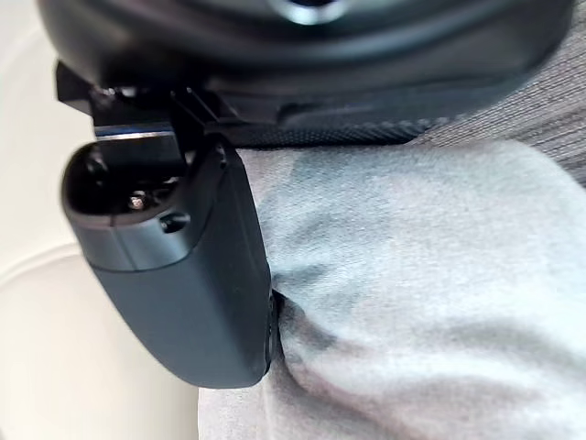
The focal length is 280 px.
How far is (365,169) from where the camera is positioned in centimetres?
8.7

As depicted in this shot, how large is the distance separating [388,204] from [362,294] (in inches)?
1.13

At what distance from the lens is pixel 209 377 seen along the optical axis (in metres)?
0.070

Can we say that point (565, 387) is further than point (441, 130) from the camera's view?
No

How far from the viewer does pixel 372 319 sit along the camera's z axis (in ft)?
0.270

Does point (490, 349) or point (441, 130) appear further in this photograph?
point (441, 130)

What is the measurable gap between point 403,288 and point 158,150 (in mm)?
72

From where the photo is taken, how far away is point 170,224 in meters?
0.046

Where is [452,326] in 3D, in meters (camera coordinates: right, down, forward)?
(0.043, 0.029, 0.078)

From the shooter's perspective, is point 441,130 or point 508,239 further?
point 441,130

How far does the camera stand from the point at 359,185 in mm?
86

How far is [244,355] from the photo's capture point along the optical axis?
0.068 metres

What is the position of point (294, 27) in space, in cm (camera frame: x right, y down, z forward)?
(-0.1, -2.6, 3.7)

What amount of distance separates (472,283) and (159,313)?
3.16 inches

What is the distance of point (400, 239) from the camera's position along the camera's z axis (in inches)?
3.27

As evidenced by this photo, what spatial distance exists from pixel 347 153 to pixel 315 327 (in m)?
0.057

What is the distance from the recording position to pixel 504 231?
77mm

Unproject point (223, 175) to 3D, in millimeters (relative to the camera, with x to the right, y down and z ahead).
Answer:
(-16, -10, 57)

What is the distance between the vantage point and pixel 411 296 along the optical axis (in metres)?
0.081

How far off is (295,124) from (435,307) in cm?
6.4

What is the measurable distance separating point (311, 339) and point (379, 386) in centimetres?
2.4
